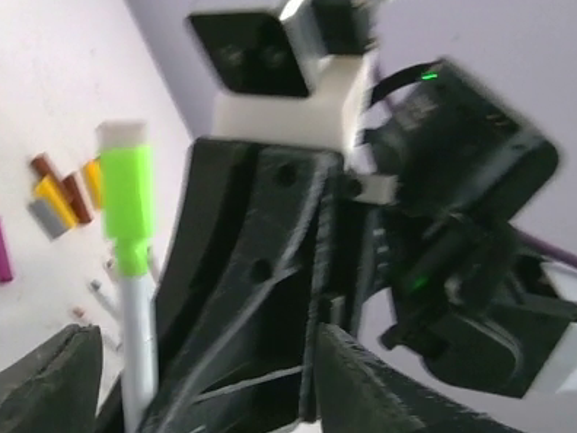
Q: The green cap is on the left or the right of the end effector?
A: Left.
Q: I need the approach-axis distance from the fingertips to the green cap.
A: 3.1 cm.
